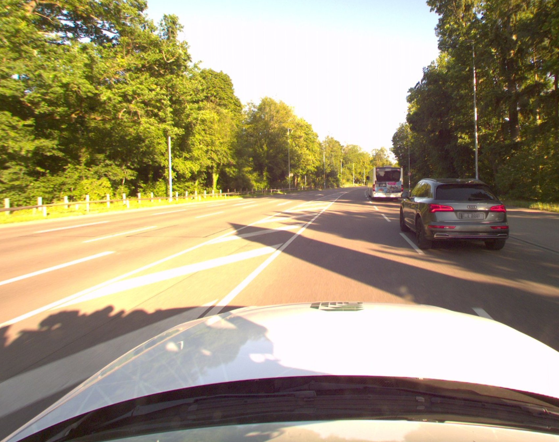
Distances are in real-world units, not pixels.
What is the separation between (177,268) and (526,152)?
71.7ft

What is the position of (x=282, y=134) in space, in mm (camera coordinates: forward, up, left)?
(57710, 15545, -804)

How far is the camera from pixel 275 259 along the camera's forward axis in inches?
266

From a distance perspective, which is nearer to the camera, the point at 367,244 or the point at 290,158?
the point at 367,244

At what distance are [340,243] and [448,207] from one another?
3.06 meters

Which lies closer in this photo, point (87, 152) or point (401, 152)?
point (87, 152)

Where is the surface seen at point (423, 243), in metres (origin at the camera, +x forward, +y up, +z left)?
(6.77, -0.50, -3.21)

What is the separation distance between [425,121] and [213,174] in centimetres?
2716

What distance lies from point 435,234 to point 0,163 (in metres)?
24.7

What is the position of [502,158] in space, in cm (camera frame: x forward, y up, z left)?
(1913, 404, -1500)

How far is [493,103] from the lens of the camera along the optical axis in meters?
18.5

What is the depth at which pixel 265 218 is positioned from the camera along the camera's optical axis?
14.8m

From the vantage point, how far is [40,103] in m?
22.1

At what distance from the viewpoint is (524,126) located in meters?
22.6

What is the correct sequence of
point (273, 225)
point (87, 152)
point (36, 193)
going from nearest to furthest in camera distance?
point (273, 225) < point (36, 193) < point (87, 152)

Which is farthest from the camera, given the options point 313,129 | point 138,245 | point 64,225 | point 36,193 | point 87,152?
point 313,129

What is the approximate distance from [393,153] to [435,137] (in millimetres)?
47555

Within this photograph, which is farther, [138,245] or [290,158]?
[290,158]

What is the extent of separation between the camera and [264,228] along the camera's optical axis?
11.5 m

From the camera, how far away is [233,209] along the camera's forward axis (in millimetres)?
20838

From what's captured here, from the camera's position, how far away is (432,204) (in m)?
6.28

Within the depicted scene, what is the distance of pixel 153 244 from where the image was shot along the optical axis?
8975 mm

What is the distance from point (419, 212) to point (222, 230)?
256 inches
